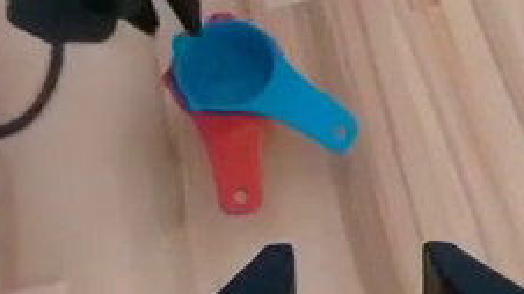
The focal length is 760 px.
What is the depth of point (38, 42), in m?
0.619
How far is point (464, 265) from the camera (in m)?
0.095
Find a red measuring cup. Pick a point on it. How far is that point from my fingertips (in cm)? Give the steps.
Where the fingertips would meet: at (369, 272), depth ≈ 10.9 cm
Red measuring cup: at (233, 151), depth ≈ 50.8 cm
Forward = object depth - fingertip depth = 50.8 - 10.9 = 39.9 cm
Right of the fingertips ≈ -5.3 cm
Down from the fingertips ≈ -1.4 cm
Straight-line distance = √(forward² + right² + down²) = √(39.9² + (-5.3)² + (-1.4)²) = 40.3 cm
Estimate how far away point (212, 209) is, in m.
0.554
